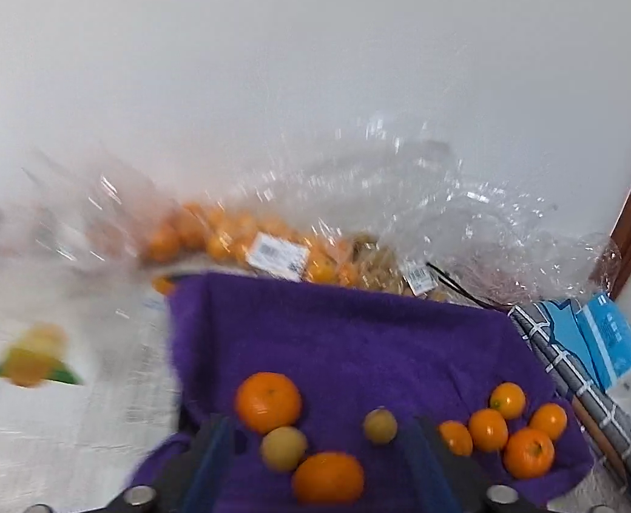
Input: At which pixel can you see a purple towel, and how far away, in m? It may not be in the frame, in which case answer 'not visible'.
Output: (363, 343), 0.331 metres
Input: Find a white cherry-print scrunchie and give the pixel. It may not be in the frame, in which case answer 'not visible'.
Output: not visible
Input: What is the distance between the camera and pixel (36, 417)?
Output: 0.185 metres.
